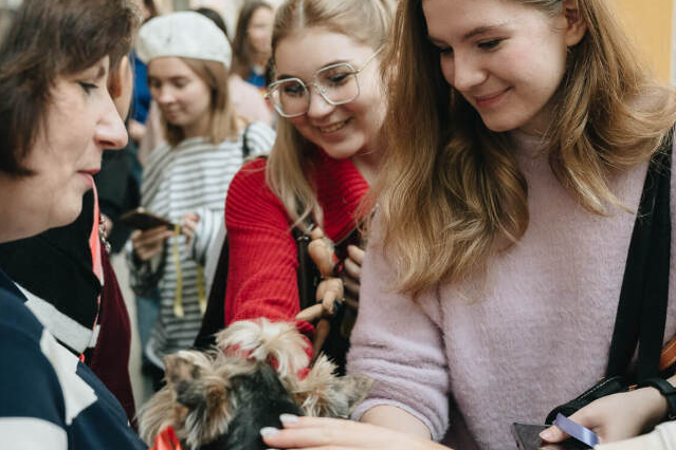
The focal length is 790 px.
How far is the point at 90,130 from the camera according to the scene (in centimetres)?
127

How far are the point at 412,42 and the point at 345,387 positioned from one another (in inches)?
34.1

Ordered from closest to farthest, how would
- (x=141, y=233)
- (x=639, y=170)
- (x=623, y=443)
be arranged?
(x=623, y=443) < (x=639, y=170) < (x=141, y=233)

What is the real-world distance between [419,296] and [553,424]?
41 centimetres

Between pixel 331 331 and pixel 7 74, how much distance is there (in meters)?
1.22

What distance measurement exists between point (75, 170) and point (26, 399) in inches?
16.6

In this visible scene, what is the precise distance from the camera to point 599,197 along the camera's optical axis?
1.73 metres

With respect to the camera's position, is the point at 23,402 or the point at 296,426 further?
the point at 296,426

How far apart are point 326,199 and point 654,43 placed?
31.5ft

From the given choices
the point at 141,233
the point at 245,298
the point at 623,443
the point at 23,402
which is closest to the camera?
the point at 23,402

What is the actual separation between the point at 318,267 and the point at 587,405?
88cm

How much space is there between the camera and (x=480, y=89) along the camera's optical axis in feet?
5.87

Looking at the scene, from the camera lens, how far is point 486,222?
186 cm

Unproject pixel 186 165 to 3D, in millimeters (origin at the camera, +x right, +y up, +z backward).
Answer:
(-732, 295, -3901)

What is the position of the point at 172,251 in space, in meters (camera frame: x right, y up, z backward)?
(-0.67, -0.11, -3.29)

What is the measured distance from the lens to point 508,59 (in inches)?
67.6

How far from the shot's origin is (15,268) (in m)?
1.90

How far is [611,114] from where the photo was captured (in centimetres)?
176

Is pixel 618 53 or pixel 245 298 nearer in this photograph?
pixel 618 53

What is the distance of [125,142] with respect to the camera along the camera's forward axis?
57.0 inches

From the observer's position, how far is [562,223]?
1786mm

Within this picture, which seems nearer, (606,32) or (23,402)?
(23,402)

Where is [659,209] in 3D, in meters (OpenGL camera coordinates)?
(0.69, 0.03, -1.67)
